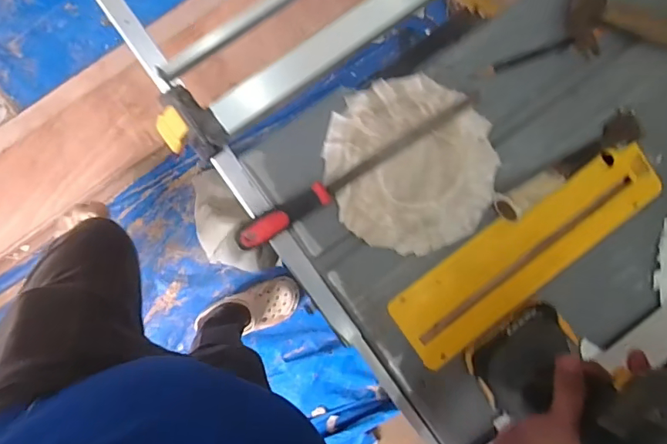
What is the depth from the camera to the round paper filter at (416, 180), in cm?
53.4
